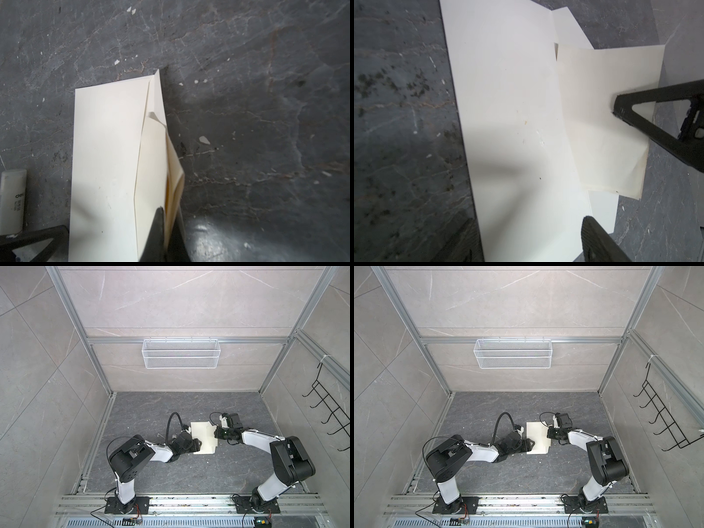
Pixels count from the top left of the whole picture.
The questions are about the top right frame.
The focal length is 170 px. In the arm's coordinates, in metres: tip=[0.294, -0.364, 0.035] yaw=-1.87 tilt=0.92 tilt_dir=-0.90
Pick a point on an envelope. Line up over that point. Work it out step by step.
Envelope: pixel (511, 123)
Spot straight below the gripper: (509, 223)
Error right in the picture ≈ -0.002 m
Error up in the picture ≈ 0.064 m
Picture right, in the arm's axes = (cos(yaw), sin(yaw)) = (cos(-1.87), sin(-1.87)) = (-0.295, -0.956)
Picture up, in the arm's axes = (-sin(yaw), cos(yaw)) = (0.956, -0.295)
Move = error right × picture right + error up × picture up = -0.002 × (-0.295, -0.956) + 0.064 × (0.956, -0.295) = (0.062, -0.017) m
New position = tip + move = (0.294, -0.364) + (0.062, -0.017) = (0.356, -0.381) m
Length of the move = √(0.062² + (-0.017)²) = 0.064 m
Lined up to begin with (within 0.02 m)? 0.064 ≥ 0.02, so no
